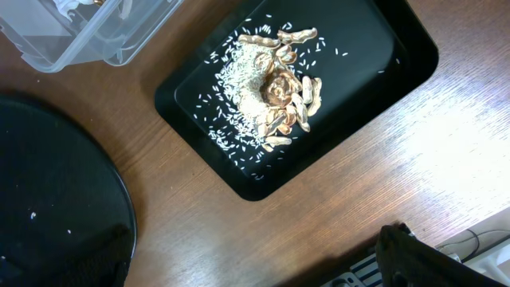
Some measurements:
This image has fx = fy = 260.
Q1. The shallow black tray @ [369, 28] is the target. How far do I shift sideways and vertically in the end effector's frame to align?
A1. 12.9 centimetres right; 6.8 centimetres up

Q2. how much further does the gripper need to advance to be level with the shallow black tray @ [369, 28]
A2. 24.3 centimetres

